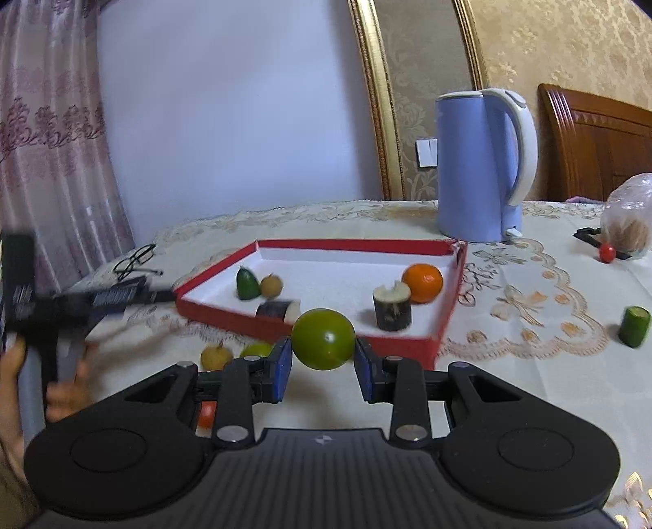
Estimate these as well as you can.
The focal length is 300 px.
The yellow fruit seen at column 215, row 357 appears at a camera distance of 24.3 cm.
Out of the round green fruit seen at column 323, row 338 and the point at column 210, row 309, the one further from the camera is the point at column 210, row 309.
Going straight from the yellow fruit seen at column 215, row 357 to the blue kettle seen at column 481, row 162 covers 41.5 cm.
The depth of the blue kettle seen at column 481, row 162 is 37.5 cm.
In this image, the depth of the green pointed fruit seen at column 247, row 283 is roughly 36.3 cm.
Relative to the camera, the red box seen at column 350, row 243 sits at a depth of 41.2 cm.
